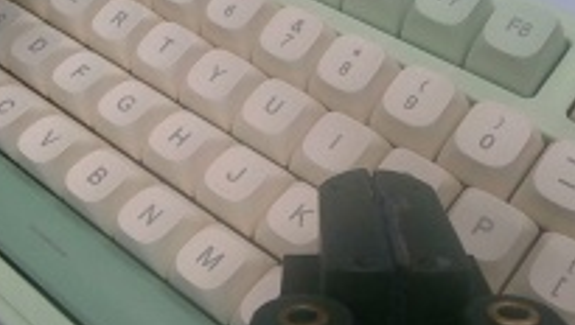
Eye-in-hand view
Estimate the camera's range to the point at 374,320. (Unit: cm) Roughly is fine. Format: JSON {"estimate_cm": 7}
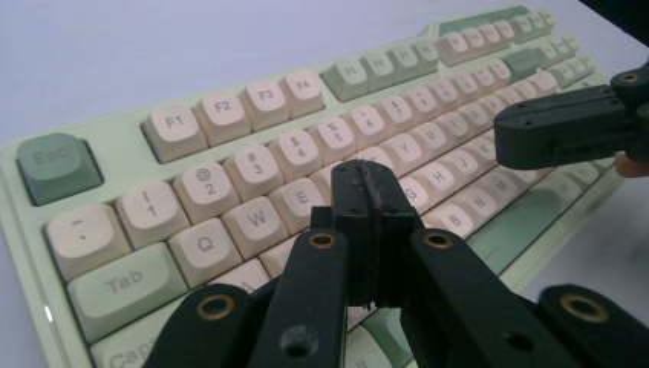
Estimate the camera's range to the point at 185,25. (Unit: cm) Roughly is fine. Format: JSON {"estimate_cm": 21}
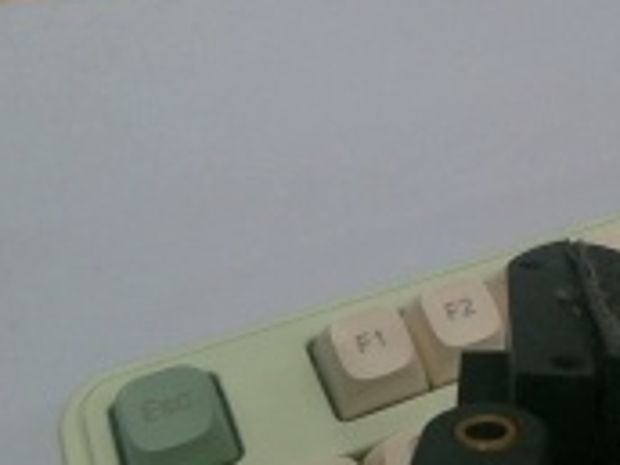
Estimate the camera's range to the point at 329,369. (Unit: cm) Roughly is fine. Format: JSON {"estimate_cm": 15}
